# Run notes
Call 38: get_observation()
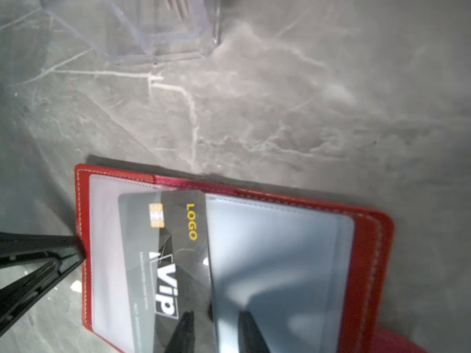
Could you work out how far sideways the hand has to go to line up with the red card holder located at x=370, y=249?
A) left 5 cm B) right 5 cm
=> B
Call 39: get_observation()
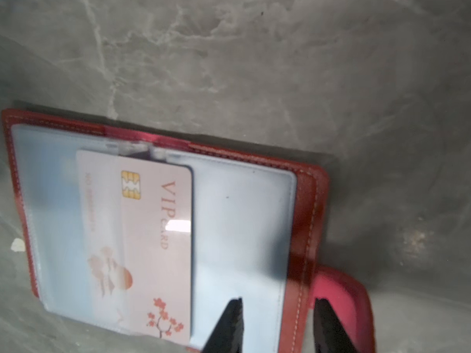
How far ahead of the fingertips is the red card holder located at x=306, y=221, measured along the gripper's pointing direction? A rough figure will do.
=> 2 cm.
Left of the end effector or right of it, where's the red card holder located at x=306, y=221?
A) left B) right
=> B
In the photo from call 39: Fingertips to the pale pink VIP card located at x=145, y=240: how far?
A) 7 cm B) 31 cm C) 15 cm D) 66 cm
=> A
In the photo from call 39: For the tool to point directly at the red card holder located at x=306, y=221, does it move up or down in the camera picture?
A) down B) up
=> B
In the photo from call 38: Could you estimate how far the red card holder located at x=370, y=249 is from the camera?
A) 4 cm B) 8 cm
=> B
